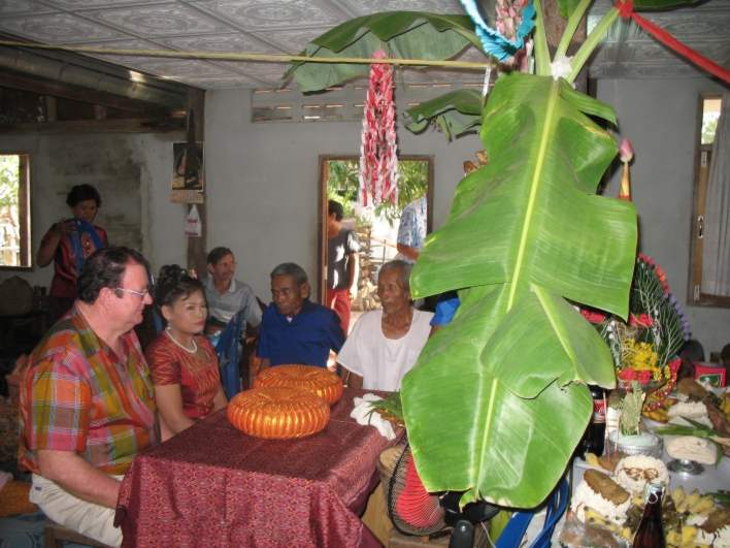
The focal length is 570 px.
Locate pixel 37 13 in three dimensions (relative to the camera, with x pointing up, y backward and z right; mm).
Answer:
(1744, -3809, -2198)

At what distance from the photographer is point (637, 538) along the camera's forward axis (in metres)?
1.56

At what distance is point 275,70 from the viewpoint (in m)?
5.27

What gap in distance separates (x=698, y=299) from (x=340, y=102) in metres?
4.00

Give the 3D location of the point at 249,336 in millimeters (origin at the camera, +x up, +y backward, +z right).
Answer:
(-582, -5246, -1073)

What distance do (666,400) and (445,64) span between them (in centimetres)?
209

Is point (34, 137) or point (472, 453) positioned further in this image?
point (34, 137)

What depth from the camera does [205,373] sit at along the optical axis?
3059 mm

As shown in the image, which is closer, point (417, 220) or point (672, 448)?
point (672, 448)

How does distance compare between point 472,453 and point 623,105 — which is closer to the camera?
point 472,453

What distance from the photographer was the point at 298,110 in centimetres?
614

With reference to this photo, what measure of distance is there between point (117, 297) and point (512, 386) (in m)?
1.92

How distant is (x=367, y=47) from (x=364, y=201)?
0.81 metres

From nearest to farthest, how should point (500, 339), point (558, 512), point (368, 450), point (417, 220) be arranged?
1. point (500, 339)
2. point (558, 512)
3. point (368, 450)
4. point (417, 220)

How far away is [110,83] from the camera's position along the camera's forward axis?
5113mm

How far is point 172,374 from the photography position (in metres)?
2.85

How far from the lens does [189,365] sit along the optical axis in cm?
297

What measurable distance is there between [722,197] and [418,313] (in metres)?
3.19

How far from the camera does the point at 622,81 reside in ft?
17.4

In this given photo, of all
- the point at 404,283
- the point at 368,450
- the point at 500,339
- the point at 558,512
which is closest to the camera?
the point at 500,339

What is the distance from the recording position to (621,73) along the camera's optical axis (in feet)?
16.7

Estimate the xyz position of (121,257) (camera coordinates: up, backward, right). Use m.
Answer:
(0.07, -2.42, -1.04)

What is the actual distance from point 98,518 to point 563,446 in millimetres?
2085
